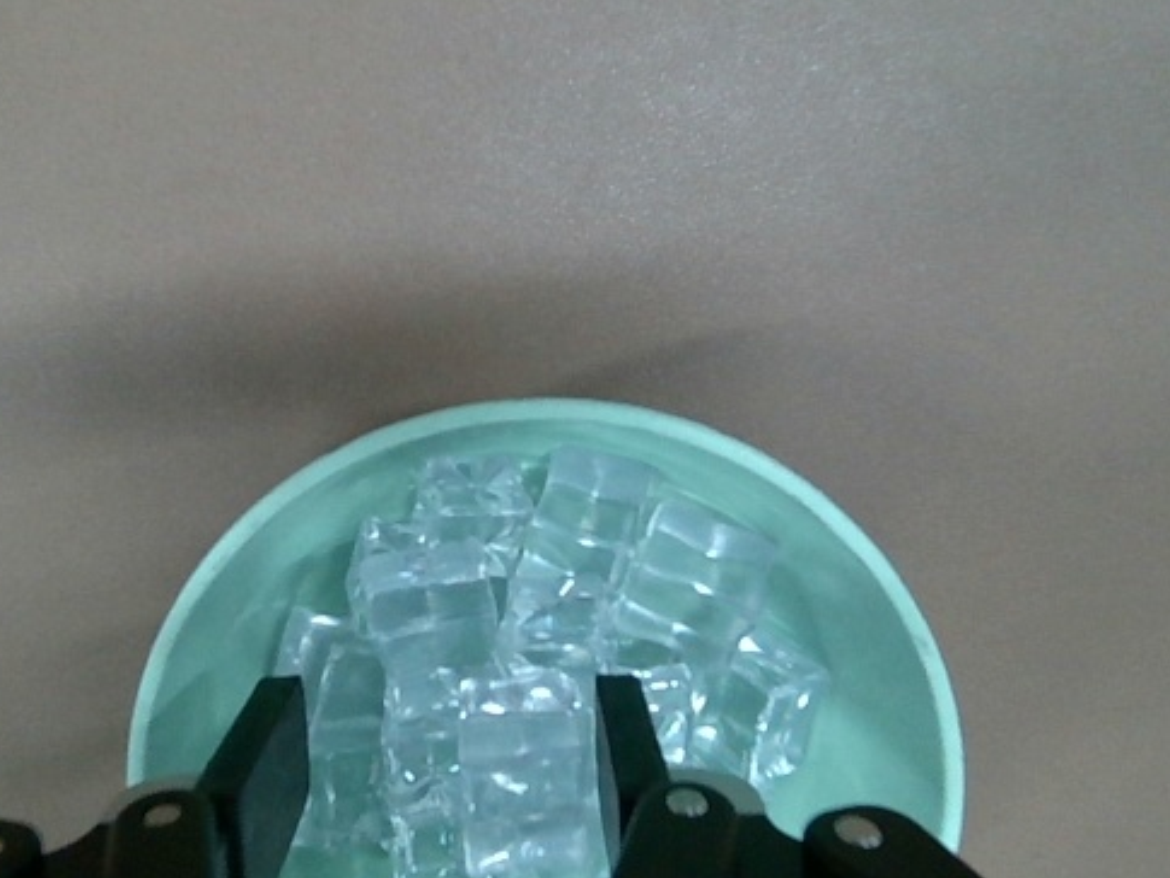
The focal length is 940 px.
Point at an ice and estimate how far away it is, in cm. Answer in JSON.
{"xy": [753, 722], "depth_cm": 17.6}
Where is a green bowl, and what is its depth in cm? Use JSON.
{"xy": [886, 751], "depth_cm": 16.2}
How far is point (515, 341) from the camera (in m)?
0.192
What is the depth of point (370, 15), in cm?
18.3
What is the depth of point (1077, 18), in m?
0.181
